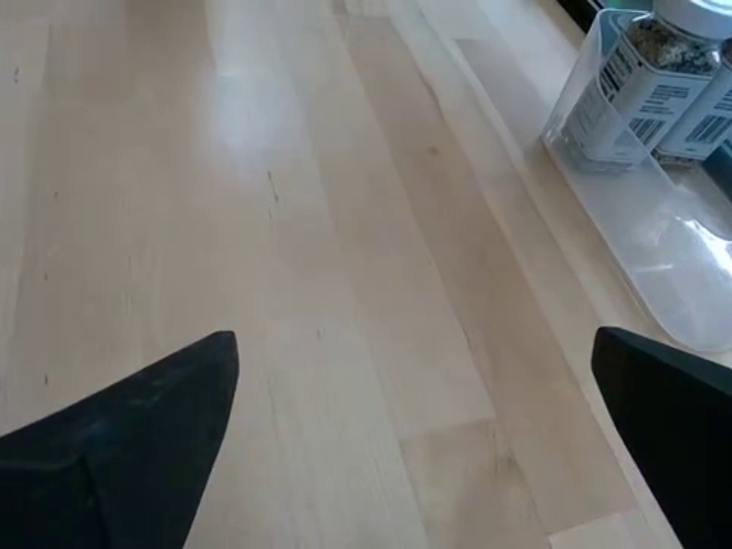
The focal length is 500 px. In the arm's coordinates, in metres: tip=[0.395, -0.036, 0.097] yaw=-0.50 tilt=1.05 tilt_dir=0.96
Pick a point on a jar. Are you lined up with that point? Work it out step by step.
Jar: at (661, 66)
Going straight down, the gripper lands at: (340, 489)
Gap right in the picture ~ 0.152 m
Gap up in the picture ~ 0.198 m
Picture right, in the arm's axes = (cos(yaw), sin(yaw)) = (cos(-0.50), sin(-0.50)) = (0.878, -0.479)
Picture up, in the arm's axes = (-sin(yaw), cos(yaw)) = (0.479, 0.878)
Move = gap right * picture right + gap up * picture up = 0.152 * (0.878, -0.479) + 0.198 * (0.479, 0.878) = (0.228, 0.101) m
Goal = tip + move = (0.395, -0.036) + (0.228, 0.101) = (0.623, 0.065) m
Length of the move = sqrt(0.228**2 + 0.101**2) = 0.249 m
Lined up (within 0.02 m)? 0.249 >= 0.02, so no
